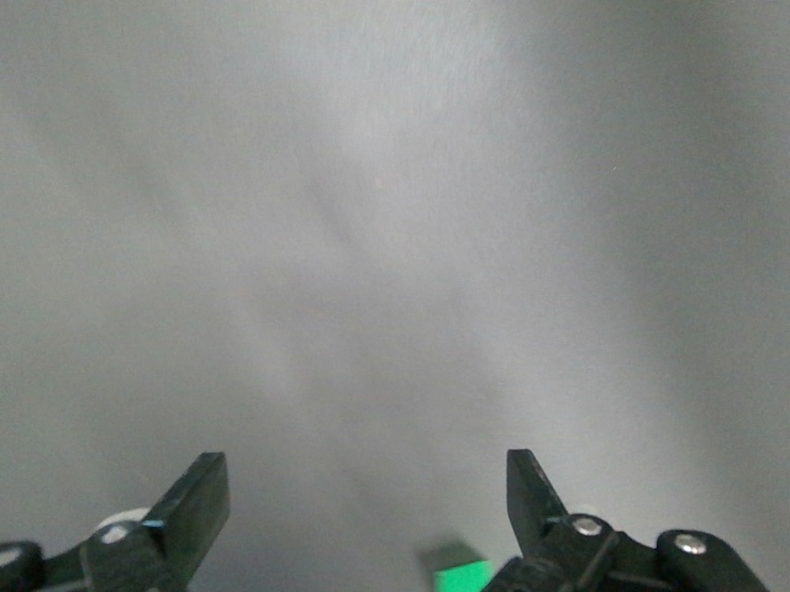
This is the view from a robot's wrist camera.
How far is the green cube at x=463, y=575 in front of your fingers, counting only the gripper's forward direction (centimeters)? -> 14.8
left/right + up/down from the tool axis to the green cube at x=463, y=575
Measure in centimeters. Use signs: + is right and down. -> 5.4, 13.8
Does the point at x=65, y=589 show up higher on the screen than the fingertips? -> no
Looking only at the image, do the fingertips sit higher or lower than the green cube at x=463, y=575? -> higher
